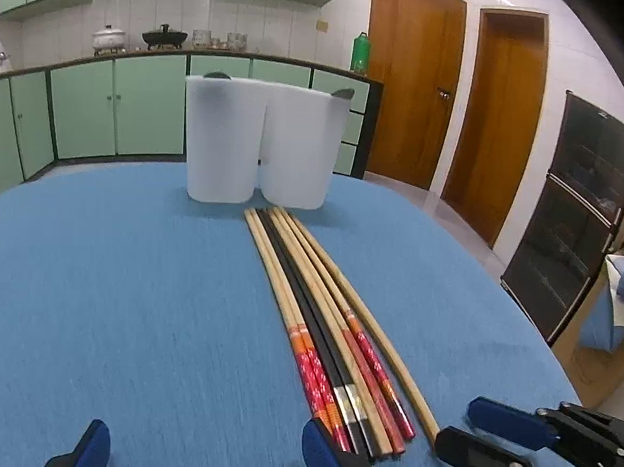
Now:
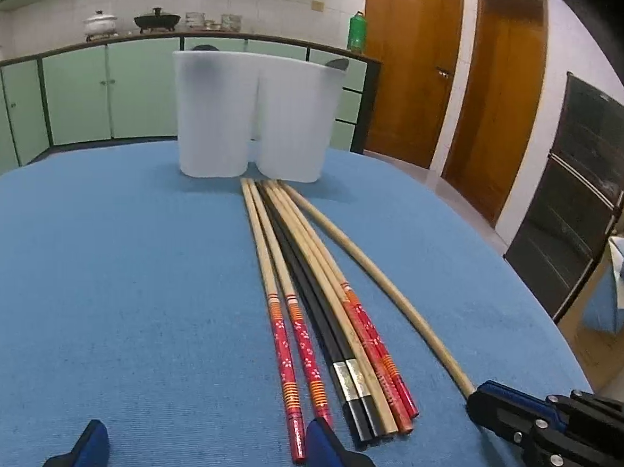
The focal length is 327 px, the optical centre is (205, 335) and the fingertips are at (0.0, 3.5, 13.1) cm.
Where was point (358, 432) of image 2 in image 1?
[355, 452]
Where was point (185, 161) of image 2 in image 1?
[193, 185]
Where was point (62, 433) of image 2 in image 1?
[66, 441]
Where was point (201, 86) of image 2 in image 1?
[212, 113]
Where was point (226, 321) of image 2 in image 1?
[231, 344]
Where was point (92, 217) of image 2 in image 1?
[102, 238]
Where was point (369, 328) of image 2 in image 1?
[368, 355]
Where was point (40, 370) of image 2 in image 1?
[46, 380]
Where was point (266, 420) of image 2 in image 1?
[270, 441]
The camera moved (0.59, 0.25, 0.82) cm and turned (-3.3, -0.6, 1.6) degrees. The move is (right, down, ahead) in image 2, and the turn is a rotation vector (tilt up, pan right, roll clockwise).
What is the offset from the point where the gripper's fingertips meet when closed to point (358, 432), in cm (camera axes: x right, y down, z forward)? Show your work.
In image 1: (355, 452)
Lens distortion: too large to triangulate
Depth ≈ 12.0 cm
Right of the camera ≈ 6.3 cm
Down from the camera ≈ 4.0 cm
Offset = (right, down, depth) − fingertips = (6.3, 4.0, 12.0) − (0.0, 3.5, 13.1) = (6.3, 0.5, -1.1) cm
Between the fingers? no
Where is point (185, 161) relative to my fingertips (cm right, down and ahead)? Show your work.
In image 1: (193, 185)
Lens distortion: too large to triangulate
Depth ≈ 26.5 cm
Right of the camera ≈ -1.8 cm
Down from the camera ≈ -15.8 cm
Offset = (right, down, depth) − fingertips = (-1.8, -15.8, 26.5) − (0.0, 3.5, 13.1) = (-1.8, -19.3, 13.4) cm
Between the fingers? no
